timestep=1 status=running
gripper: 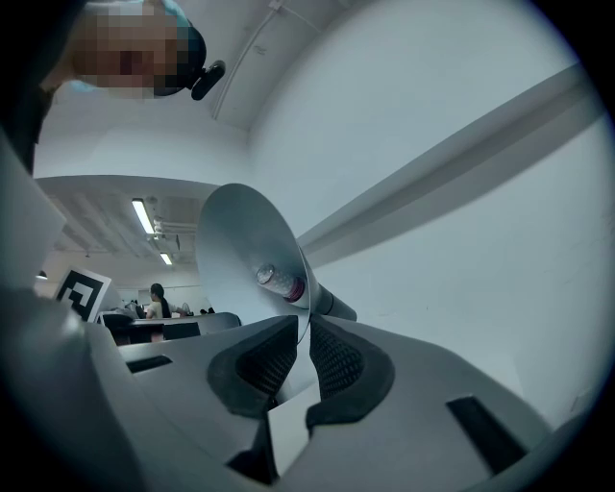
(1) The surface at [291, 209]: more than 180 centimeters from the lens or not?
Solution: No.
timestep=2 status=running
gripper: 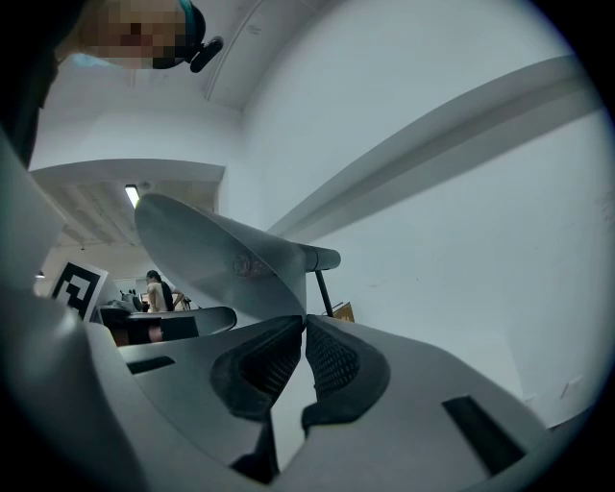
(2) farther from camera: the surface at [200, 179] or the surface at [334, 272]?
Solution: Comparing how far the surface at [200, 179] and the surface at [334, 272] are from the camera, the farther is the surface at [200, 179].
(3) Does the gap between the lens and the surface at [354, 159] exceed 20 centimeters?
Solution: Yes.
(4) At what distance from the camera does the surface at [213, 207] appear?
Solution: Seen from the camera, the surface at [213, 207] lies at a depth of 265.7 centimeters.
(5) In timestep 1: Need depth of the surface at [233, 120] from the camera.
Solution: The camera's distance to the surface at [233, 120] comes out to 125.6 centimeters.
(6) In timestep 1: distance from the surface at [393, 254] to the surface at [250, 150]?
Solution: The Euclidean distance from the surface at [393, 254] to the surface at [250, 150] measures 159.4 centimeters.
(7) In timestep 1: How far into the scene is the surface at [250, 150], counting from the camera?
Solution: The camera's distance to the surface at [250, 150] comes out to 131.1 centimeters.
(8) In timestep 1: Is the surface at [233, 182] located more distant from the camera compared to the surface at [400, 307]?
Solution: Yes.
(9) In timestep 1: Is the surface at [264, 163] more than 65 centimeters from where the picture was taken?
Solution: Yes.
